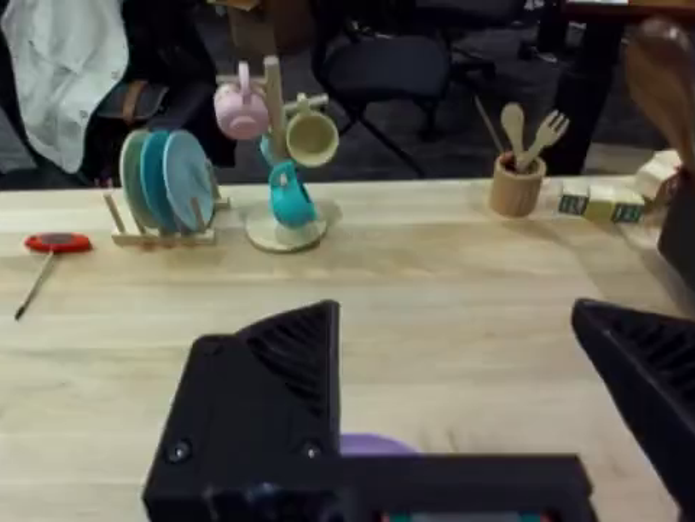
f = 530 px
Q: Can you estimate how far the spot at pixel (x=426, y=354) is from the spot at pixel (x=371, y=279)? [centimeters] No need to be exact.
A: It comes to 11 centimeters.
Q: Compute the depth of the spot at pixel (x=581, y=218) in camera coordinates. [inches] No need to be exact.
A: 26 inches.
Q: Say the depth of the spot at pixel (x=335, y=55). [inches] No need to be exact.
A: 75 inches, roughly.
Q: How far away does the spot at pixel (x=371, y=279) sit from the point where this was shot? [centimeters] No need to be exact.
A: I'd estimate 59 centimeters.
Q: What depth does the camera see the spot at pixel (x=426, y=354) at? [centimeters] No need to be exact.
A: The depth is 52 centimeters.
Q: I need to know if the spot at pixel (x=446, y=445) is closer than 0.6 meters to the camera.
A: Yep.
